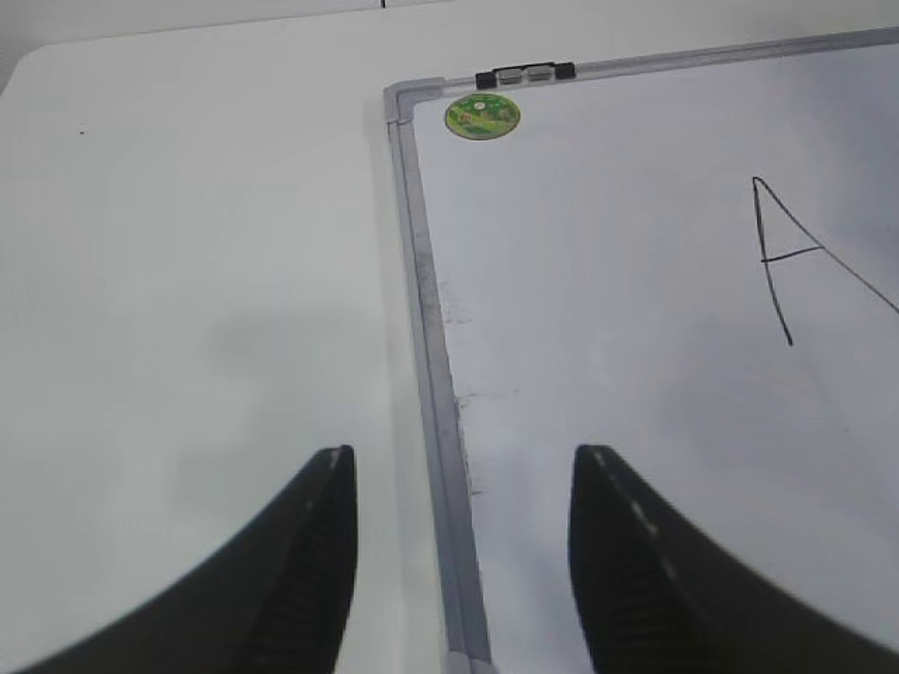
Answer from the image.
<question>Relative to the TCP, is the board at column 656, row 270 off to the right?</question>
<answer>yep</answer>
<question>Distance of the board from the lens in mm? Answer in a sentence.</question>
<answer>Relative to the camera, the board sits at a depth of 400 millimetres.</answer>
